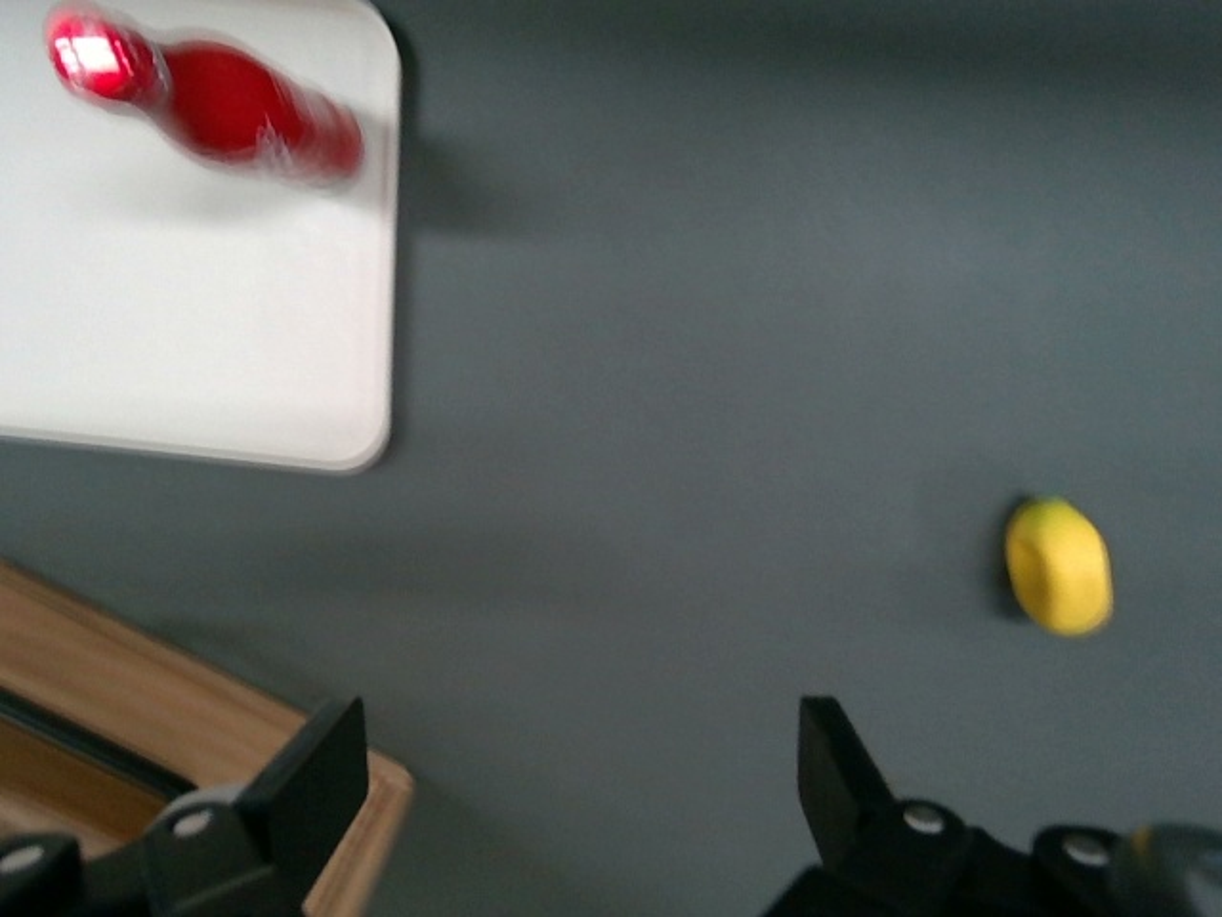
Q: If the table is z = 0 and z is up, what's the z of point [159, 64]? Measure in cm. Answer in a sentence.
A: Its height is 14.6 centimetres.
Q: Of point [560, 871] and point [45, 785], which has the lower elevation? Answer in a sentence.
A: It's point [560, 871].
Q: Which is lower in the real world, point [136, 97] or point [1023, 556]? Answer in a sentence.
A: It's point [1023, 556].
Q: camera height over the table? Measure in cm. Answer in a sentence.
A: The camera is at 44.3 centimetres.
